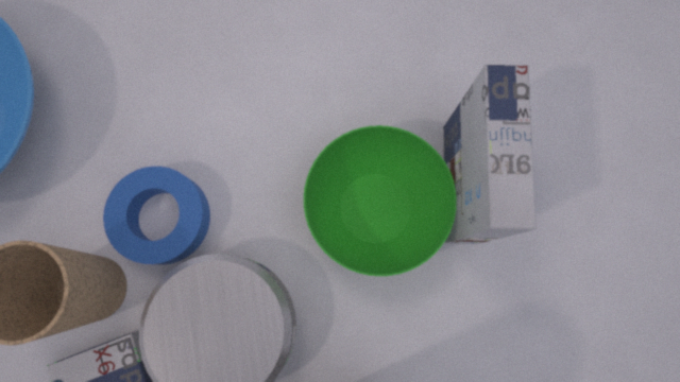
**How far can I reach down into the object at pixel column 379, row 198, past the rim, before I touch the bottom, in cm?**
3.7

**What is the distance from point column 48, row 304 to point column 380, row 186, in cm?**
21.0

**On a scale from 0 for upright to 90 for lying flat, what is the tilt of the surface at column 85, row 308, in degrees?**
3

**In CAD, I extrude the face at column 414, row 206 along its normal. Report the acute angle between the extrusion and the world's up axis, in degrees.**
42

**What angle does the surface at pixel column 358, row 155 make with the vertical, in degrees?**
36

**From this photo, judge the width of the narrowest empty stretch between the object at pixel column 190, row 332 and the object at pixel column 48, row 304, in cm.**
2.3

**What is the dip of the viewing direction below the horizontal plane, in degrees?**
80

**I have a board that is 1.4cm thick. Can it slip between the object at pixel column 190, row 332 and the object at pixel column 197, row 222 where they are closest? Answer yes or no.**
no

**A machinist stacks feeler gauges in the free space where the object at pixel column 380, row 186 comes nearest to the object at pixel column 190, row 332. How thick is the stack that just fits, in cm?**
3.2

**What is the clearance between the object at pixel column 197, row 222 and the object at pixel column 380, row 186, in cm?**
6.5

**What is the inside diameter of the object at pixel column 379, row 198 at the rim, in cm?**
8.4

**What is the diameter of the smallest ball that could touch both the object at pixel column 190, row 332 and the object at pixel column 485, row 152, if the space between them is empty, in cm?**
10.2

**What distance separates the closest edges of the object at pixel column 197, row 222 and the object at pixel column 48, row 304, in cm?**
0.9

